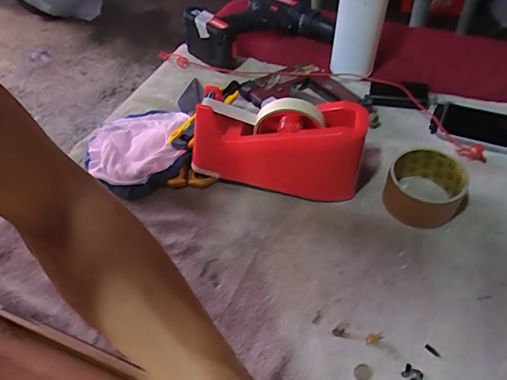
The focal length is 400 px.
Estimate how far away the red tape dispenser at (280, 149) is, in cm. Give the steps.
Opposite edges: (194, 139), (362, 153)
True span ~ 20.4 cm
Apparent span = sqrt((362 - 194)**2 + (153 - 139)**2) = 169 px
Depth = focal length * true span / apparent span = 400 * 20.4 / 169 = 48.3 cm
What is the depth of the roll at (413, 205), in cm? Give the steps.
Opposite edges: (382, 190), (467, 190)
True span ~ 9.8 cm
Apparent span = 467 - 382 = 85 px
Depth = focal length * true span / apparent span = 400 * 9.8 / 85 = 46.1 cm
